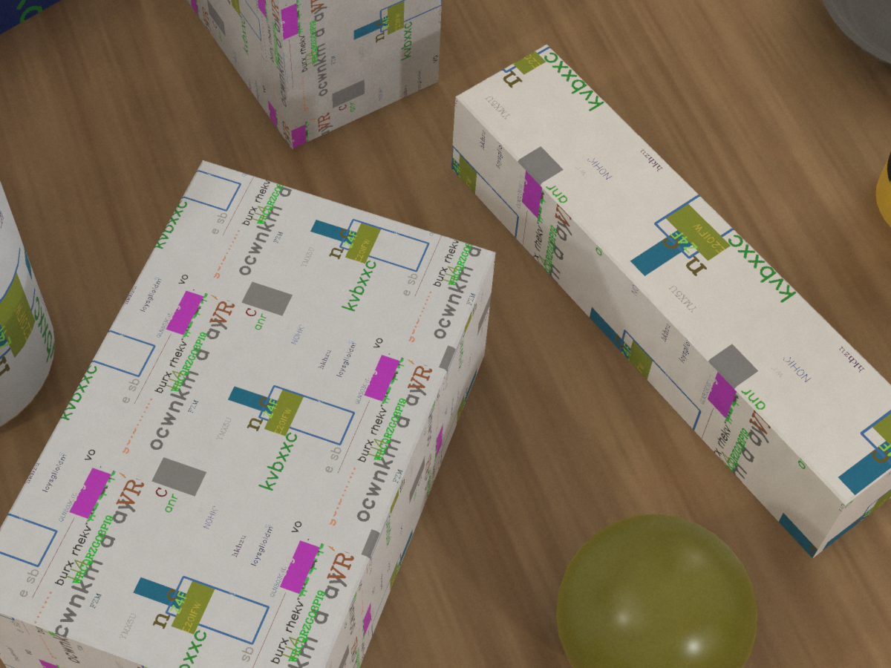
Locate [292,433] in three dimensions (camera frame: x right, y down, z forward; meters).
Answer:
(-0.042, 0.028, 0.429)

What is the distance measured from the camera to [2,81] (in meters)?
0.569

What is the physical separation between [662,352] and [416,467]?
97 mm

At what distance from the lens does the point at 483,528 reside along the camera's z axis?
0.485 m

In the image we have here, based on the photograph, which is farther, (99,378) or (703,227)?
(703,227)

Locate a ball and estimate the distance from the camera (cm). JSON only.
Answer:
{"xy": [656, 598], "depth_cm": 41.6}

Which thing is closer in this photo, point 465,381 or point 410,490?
point 410,490

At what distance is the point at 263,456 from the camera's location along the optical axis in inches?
16.73

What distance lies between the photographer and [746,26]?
59.5cm

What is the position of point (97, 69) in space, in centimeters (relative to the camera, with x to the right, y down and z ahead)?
(-12.9, -9.8, 57.3)

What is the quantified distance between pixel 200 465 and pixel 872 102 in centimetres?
30.0

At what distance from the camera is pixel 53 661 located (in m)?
0.424

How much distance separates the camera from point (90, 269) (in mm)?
529

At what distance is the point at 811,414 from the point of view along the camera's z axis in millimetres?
462

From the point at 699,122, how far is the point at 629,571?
21.1cm

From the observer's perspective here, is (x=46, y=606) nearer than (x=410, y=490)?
Yes

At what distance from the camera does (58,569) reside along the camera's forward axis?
40.6 centimetres

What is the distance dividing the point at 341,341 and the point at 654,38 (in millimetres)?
215
